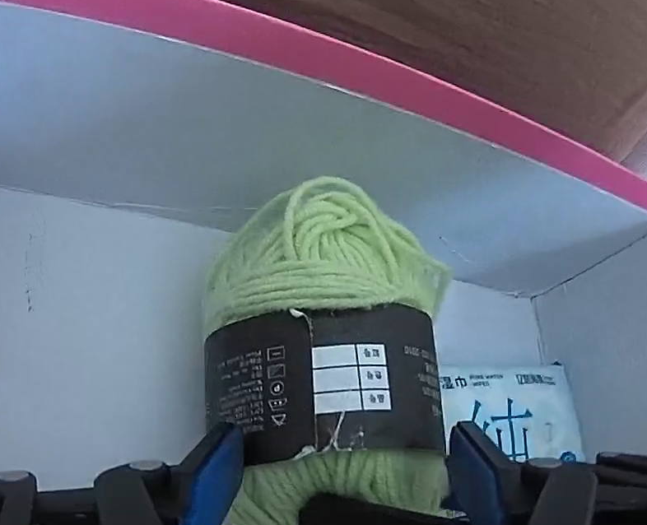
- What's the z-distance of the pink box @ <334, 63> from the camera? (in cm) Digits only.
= 17.1
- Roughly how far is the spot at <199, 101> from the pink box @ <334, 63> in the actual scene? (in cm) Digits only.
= 4.2
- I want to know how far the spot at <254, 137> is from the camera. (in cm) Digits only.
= 19.7
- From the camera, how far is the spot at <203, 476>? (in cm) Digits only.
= 11.3
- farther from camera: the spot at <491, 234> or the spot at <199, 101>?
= spot at <491, 234>
